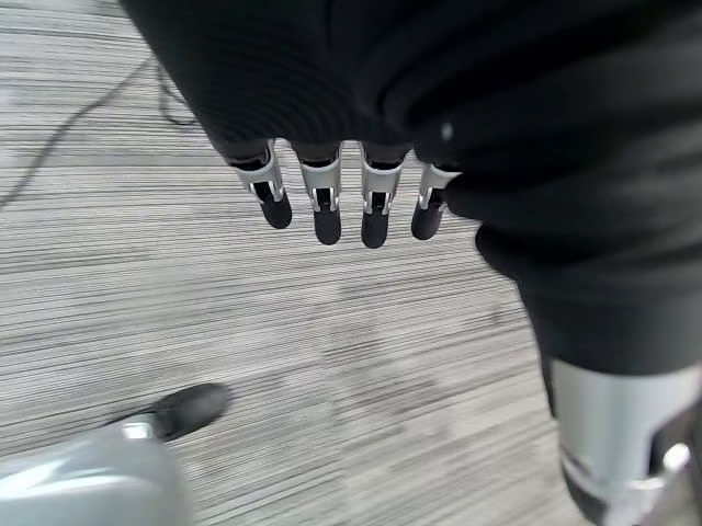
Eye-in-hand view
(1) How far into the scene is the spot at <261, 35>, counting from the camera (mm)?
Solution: 61 mm.
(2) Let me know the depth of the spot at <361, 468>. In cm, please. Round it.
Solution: I'd estimate 61 cm.
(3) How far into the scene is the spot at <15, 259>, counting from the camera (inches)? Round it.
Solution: It's 19 in away.
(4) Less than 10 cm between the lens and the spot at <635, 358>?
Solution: yes
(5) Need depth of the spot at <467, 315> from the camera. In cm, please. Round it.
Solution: Somewhere near 79 cm.
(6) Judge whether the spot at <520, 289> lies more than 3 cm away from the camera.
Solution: yes
